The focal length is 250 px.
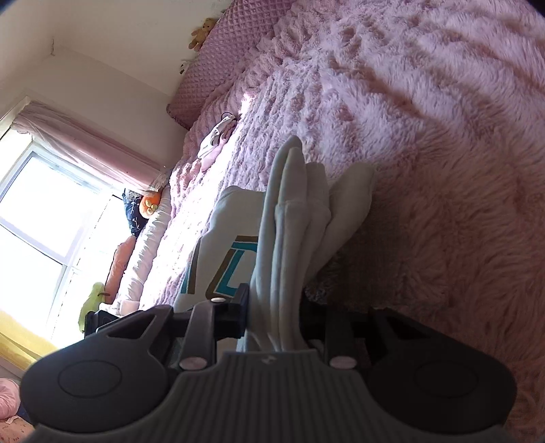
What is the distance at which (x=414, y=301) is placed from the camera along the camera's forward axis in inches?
5.31

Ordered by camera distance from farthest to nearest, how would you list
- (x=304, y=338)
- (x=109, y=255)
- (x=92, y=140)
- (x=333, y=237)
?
(x=109, y=255) → (x=92, y=140) → (x=333, y=237) → (x=304, y=338)

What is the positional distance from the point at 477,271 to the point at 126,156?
188.7 cm

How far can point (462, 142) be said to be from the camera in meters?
0.141

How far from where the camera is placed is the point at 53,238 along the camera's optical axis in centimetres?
164.2

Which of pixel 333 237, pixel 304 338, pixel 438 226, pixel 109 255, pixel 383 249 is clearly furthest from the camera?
pixel 109 255

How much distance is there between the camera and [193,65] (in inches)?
64.32

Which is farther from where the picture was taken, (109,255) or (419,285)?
(109,255)

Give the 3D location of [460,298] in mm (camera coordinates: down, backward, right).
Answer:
(38, -109, 106)

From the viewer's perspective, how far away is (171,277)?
78.3 centimetres

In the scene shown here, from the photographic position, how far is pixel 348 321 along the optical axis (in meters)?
0.081

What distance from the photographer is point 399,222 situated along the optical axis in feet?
0.563

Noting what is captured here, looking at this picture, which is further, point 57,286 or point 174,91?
point 174,91

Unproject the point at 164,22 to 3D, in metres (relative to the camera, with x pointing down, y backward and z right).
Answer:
(-1.714, -1.453, -0.866)

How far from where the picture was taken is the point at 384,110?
230 mm

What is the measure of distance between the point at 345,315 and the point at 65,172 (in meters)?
2.794

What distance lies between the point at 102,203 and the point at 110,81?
1180 mm

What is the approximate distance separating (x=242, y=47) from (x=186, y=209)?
1185 millimetres

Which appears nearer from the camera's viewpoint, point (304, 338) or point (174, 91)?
point (304, 338)

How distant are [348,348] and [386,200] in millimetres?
157

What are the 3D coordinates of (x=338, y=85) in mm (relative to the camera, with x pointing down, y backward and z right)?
(-238, -361, 114)

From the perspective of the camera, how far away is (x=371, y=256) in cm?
18.2

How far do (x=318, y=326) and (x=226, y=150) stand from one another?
108.8 cm
